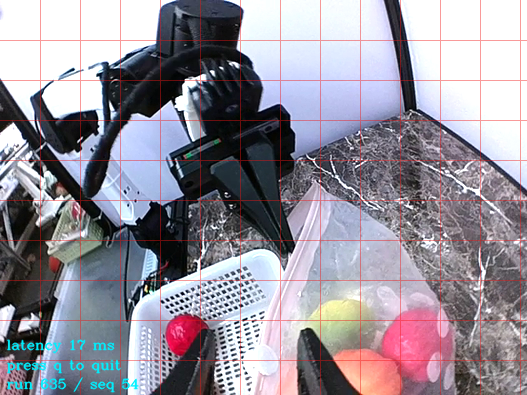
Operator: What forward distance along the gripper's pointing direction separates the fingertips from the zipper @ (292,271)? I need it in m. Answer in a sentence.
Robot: The approach-axis offset between the TCP and the zipper @ (292,271) is 0.067 meters.
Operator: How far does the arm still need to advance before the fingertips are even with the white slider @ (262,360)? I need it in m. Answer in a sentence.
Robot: Looking down the gripper's axis, the fingertips are behind the white slider @ (262,360) by 0.013 meters.
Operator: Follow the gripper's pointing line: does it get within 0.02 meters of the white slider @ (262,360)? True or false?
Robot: False
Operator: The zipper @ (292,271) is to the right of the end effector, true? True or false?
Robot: True
